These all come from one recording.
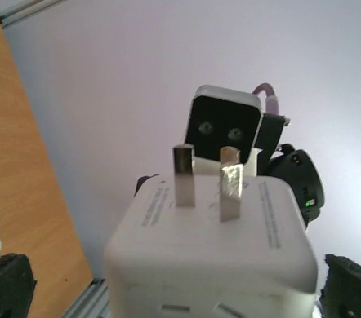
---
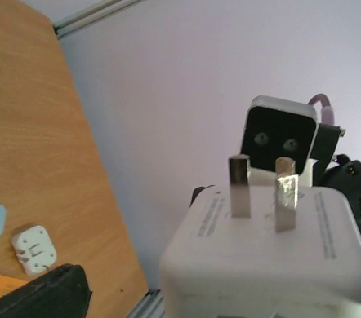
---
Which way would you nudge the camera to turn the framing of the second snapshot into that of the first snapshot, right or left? right
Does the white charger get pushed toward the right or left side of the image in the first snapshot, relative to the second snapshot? left
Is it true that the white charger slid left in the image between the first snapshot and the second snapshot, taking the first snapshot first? no
